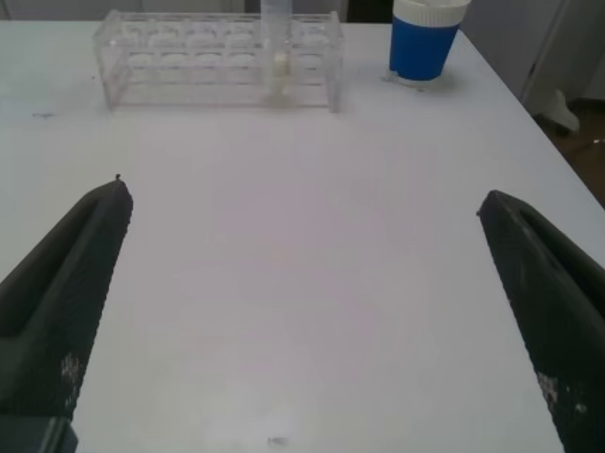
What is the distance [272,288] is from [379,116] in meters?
0.242

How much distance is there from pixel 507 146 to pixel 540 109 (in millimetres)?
1530

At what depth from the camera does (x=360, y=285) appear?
0.314 m

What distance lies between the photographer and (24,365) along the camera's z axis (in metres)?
0.069

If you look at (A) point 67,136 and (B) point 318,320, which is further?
(A) point 67,136

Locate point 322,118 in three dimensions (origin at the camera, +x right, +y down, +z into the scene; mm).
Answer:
(19, -109, 463)

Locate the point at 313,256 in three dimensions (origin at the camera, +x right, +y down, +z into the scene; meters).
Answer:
(0.007, 0.022, 0.329)

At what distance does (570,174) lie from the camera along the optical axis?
1.366 ft

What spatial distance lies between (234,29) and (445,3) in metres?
0.225

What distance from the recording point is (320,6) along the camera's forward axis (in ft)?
3.913

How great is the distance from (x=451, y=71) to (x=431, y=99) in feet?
0.255

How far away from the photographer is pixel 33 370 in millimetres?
71

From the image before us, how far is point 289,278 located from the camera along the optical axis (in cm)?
31.4

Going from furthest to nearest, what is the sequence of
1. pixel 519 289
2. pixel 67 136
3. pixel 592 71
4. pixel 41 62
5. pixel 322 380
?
pixel 592 71 > pixel 41 62 > pixel 67 136 > pixel 322 380 > pixel 519 289

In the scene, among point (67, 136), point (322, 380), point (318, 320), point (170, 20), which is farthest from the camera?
point (170, 20)

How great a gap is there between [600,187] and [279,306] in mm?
1595

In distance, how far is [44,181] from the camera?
1.219 ft

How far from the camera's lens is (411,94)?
50.7 cm

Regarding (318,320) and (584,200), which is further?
(584,200)

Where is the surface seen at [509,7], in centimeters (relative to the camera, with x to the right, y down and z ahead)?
(64.0, -68.0, 146.3)

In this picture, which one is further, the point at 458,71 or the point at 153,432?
the point at 458,71

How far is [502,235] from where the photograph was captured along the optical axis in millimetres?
107

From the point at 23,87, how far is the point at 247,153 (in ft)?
0.931
